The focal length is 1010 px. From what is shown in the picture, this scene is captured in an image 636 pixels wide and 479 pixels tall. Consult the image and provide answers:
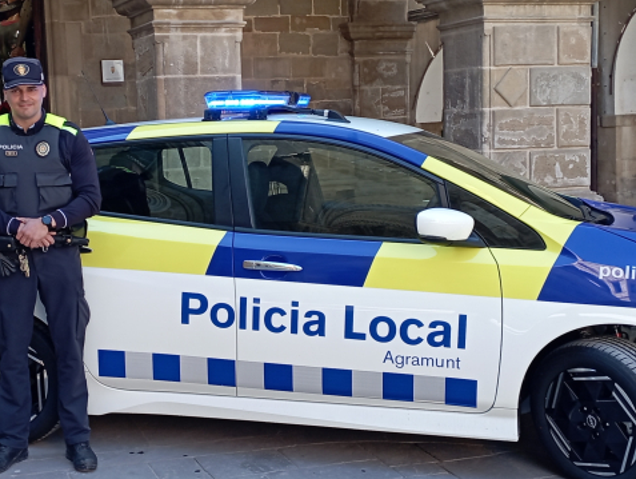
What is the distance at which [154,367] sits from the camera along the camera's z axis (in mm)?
4543

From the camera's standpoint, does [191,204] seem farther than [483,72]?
No

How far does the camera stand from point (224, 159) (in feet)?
15.0

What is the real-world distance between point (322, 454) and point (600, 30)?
13.5 meters

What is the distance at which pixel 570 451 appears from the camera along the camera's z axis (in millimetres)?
4256

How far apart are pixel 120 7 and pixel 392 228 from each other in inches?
198

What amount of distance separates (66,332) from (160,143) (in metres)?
0.99

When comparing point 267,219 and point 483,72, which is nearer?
point 267,219

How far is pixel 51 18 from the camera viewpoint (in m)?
10.7

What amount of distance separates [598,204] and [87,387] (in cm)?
272

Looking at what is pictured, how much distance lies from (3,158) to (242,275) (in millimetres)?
1154

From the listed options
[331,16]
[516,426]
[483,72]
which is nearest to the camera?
[516,426]

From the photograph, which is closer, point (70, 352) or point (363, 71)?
point (70, 352)

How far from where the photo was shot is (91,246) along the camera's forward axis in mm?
4554

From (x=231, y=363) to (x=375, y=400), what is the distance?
646 mm

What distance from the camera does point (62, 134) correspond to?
14.2 ft

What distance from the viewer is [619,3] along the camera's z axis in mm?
16339

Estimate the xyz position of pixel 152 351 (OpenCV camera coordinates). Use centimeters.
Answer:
(-75, 51, 453)

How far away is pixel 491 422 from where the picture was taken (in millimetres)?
4295

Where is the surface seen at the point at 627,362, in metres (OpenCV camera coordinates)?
(1.20, 0.48, 4.07)

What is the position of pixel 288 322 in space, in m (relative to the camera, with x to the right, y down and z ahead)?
(-0.13, 0.36, 4.36)

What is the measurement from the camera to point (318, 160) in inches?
178

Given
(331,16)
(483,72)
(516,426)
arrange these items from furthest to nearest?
1. (331,16)
2. (483,72)
3. (516,426)
